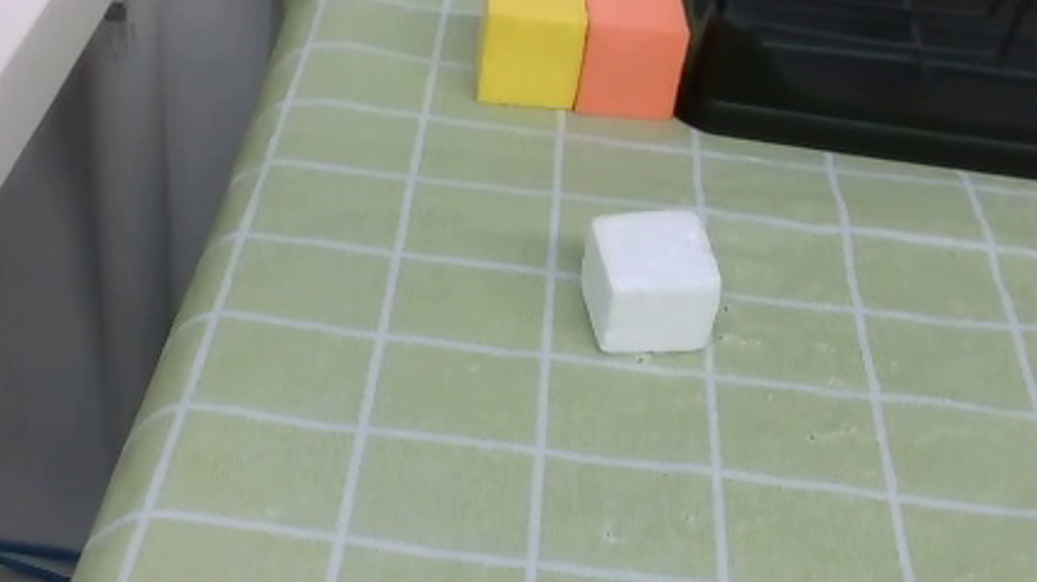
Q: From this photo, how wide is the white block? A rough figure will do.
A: 4 cm
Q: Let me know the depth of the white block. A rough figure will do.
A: 42 cm
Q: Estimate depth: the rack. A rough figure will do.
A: 57 cm
